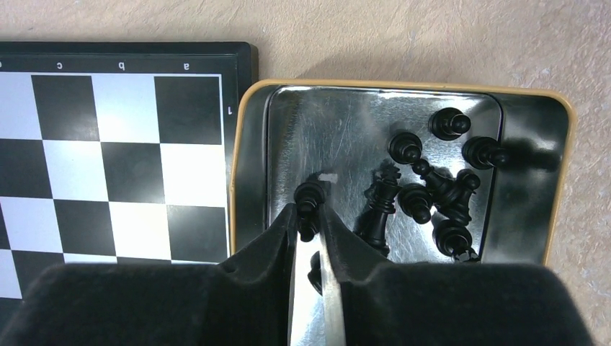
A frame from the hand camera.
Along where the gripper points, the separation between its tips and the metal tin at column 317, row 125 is 3.6cm.
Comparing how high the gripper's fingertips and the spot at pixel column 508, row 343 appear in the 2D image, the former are higher.
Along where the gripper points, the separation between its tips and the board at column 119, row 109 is 3.7cm.
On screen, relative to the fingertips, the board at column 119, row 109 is higher.
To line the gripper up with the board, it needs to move 9.0cm left.
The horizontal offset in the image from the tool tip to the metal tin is 0.5cm right.
